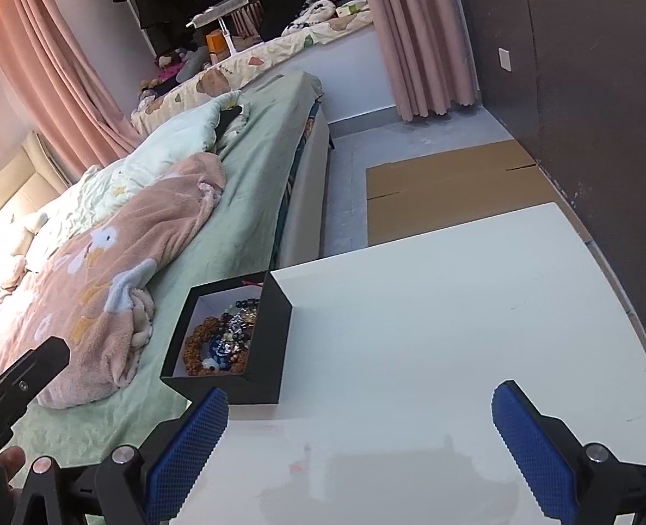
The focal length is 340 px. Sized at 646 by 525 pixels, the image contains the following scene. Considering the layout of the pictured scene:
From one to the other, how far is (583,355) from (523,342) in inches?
2.20

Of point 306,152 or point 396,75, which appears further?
point 396,75

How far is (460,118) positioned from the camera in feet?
5.01

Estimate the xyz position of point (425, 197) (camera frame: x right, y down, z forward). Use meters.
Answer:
(0.367, -0.237, 1.156)

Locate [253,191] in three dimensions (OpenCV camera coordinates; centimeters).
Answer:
(-14.5, -14.6, 67.3)

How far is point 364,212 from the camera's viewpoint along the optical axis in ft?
4.03

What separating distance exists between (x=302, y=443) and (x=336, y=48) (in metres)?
1.74

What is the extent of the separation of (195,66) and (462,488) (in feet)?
8.43

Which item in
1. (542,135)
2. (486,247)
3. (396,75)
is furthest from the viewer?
(396,75)

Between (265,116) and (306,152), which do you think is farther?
(306,152)

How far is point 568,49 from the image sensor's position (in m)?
0.57

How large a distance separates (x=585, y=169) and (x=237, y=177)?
0.93 metres

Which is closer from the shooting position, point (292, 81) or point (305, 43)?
point (292, 81)

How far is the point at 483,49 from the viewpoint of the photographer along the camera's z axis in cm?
119.9

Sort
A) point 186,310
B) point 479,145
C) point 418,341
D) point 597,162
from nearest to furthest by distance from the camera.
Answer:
point 418,341 → point 186,310 → point 597,162 → point 479,145

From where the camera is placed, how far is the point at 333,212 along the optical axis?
1301mm

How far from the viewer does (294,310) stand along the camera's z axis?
36.7cm

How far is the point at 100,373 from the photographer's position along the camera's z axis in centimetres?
38.3

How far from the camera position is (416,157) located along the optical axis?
138.4 cm

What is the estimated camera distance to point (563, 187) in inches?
34.80

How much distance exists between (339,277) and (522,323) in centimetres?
20.2

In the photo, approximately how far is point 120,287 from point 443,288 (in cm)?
45.3

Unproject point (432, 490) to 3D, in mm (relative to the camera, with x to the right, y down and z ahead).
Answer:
(75, 163, 189)
